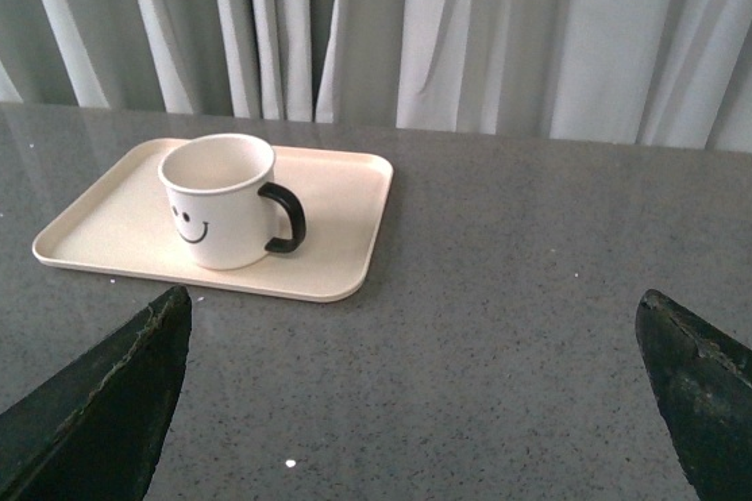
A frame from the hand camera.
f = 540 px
<question>Jaw opening for the mug near 218,199? Measure in mm. Reply in plain English.</question>
<answer>Looks like 92 millimeters.</answer>
<question>Estimate the camera's range to the mug near 218,199. Measure in mm. Reply in plain English.</question>
<answer>Looks like 419 millimeters.</answer>
